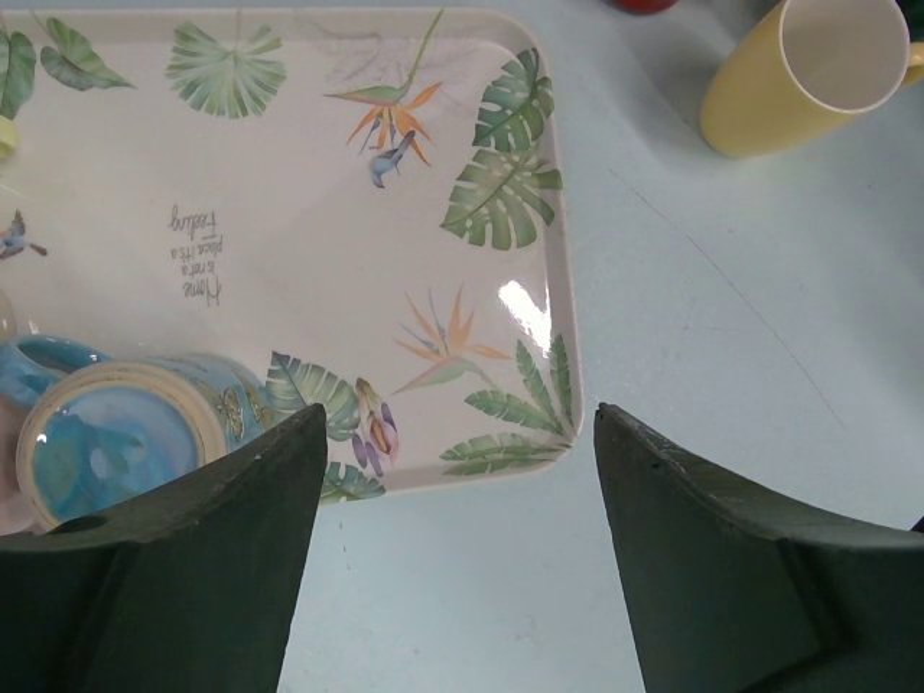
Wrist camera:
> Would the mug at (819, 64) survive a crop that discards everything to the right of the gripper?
no
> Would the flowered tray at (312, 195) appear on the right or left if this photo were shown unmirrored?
left
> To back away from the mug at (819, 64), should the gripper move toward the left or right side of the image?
left
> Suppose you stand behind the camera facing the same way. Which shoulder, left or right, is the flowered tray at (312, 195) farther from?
right
